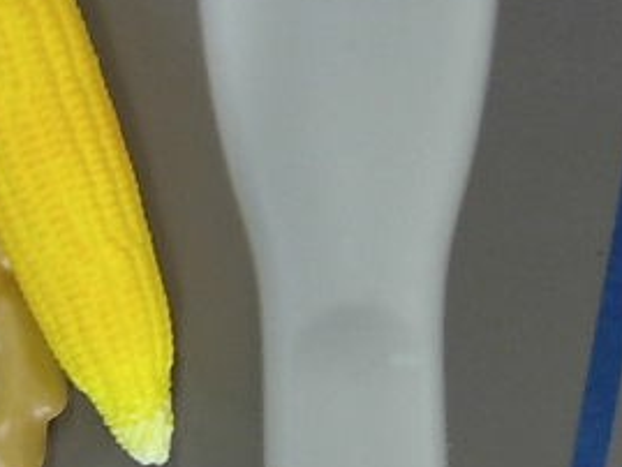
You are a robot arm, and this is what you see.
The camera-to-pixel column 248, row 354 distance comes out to 36.3 centimeters.
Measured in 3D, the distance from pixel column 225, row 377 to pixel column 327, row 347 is 23.3 centimeters.
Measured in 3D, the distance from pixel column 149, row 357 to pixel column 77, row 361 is 2.3 centimeters.
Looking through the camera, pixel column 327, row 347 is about 13.9 centimeters away.
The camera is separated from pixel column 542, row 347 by 33.3 centimeters.
